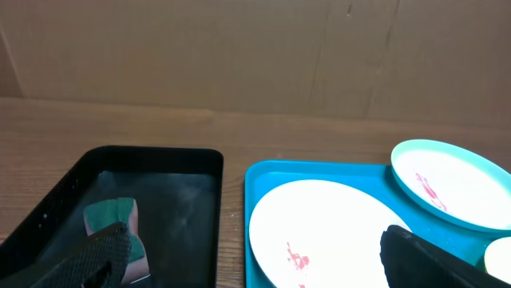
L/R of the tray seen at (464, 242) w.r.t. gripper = right
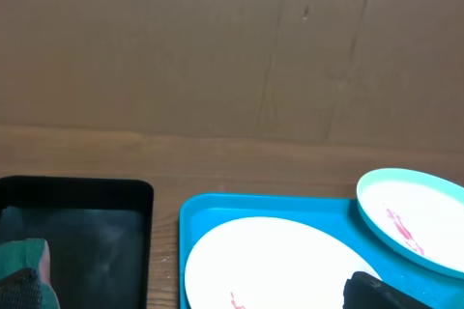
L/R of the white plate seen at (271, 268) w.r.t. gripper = right
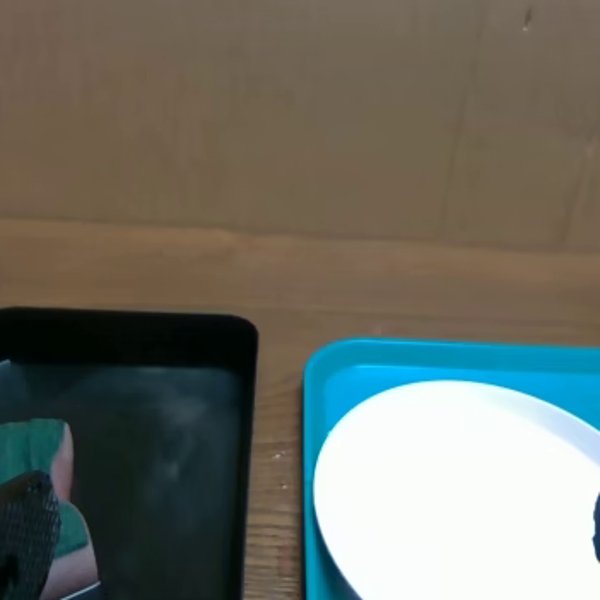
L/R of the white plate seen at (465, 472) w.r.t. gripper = right
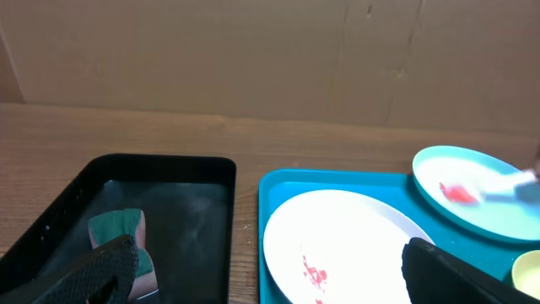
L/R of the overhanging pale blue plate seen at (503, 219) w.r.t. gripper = right
